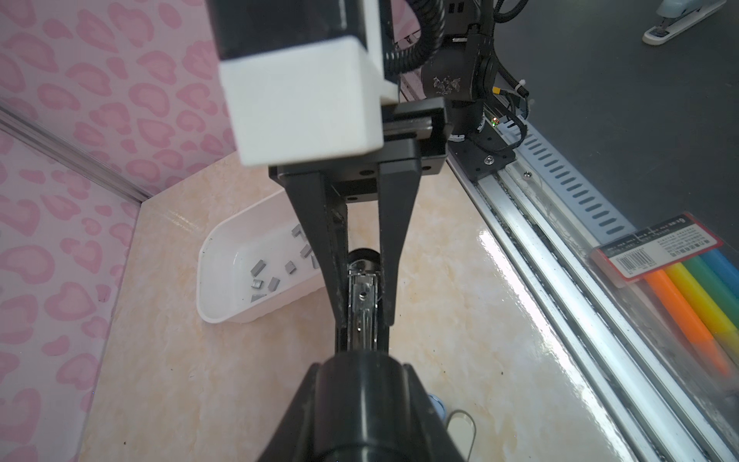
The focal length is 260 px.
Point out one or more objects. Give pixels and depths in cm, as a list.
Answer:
- black stapler (362, 296): 13.9 cm
- white tray (224, 243): 45.4 cm
- staples (257, 265): 44.7 cm

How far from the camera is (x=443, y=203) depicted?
0.39 m

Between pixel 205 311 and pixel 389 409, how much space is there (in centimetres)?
39.2

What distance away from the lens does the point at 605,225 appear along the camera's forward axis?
30.4 cm

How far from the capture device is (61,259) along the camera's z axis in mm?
513

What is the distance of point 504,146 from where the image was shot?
1.266 feet

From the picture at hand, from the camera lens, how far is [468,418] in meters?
0.25

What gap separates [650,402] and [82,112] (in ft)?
3.23

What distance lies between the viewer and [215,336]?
0.42 meters

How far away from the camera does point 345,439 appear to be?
0.06 meters

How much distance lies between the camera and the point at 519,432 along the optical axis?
254 mm

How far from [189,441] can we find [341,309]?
15.52 inches

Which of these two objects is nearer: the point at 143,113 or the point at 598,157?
the point at 598,157

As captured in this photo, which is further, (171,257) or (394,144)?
(171,257)

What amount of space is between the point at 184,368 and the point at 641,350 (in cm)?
58.4

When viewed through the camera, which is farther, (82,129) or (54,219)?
(82,129)

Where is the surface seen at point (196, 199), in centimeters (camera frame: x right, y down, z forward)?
(-38.5, -6.9, 61.2)

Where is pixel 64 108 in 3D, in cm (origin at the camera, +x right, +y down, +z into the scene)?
(-61.0, -23.6, 53.4)
